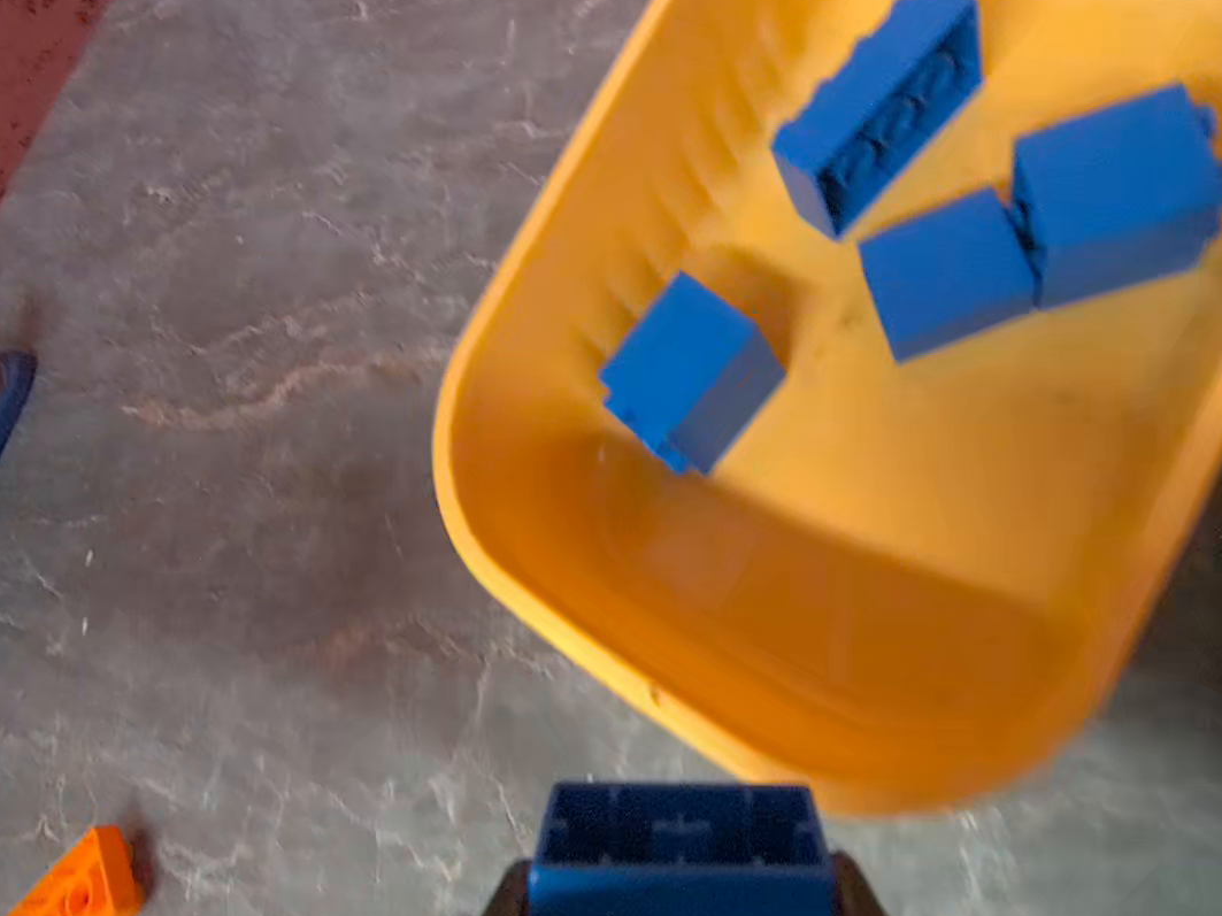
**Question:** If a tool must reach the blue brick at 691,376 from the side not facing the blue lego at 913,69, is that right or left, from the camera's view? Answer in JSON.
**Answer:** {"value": "left"}

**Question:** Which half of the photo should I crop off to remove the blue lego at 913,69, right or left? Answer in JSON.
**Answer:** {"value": "right"}

